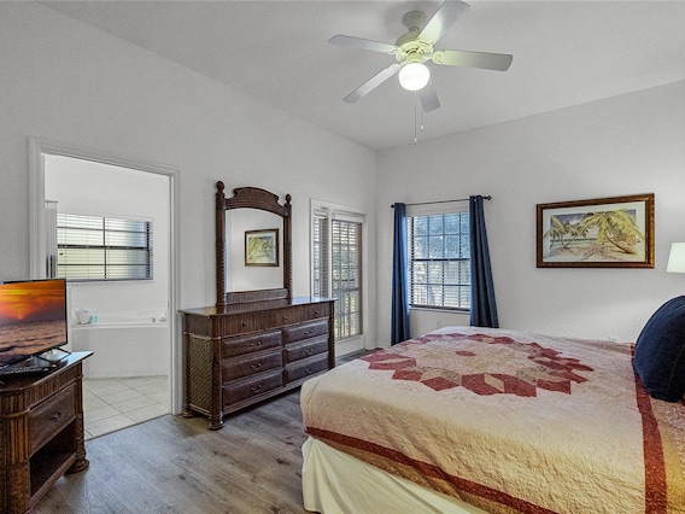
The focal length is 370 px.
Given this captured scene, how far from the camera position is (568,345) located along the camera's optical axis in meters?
2.56

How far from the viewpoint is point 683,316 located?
1645 mm

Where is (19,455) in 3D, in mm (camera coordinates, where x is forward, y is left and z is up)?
(1843, 1566, -964)

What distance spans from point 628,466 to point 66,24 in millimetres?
3839

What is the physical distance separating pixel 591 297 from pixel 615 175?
1.27m

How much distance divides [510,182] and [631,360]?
2671 millimetres

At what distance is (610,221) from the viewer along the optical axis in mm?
3739

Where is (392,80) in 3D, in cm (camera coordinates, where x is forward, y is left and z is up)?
(343, -46, 163)

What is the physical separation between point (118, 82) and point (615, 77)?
13.8 ft

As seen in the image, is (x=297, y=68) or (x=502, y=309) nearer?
(x=297, y=68)

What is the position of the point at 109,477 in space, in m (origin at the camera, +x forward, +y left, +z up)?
(2.28, 1.41, -1.33)

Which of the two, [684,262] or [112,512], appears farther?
[684,262]

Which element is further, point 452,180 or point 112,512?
point 452,180

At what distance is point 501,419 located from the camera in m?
1.45

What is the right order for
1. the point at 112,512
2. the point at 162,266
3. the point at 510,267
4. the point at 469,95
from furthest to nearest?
the point at 162,266, the point at 510,267, the point at 469,95, the point at 112,512

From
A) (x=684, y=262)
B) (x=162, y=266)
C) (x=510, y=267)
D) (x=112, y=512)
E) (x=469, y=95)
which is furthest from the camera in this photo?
(x=162, y=266)

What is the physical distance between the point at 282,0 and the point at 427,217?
3.35 meters

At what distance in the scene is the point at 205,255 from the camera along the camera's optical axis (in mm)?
3416

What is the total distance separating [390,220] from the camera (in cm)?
540

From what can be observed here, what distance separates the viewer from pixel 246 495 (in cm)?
210

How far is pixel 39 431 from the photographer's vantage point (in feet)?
6.50

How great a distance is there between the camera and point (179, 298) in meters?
3.22

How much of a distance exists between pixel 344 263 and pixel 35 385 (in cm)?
368
